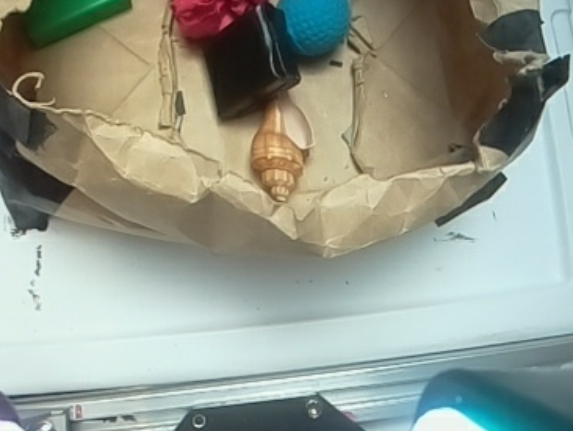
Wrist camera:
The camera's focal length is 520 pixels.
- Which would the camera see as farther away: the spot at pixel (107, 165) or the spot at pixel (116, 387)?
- The spot at pixel (116, 387)
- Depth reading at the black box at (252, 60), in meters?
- 0.267m
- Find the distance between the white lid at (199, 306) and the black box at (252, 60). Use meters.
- 0.133m
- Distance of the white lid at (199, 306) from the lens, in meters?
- 0.278m
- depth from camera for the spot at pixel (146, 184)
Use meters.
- 0.173m
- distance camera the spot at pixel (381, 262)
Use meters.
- 0.295m
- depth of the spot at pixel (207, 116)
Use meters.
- 0.292m
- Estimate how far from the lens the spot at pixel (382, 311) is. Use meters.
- 0.292m
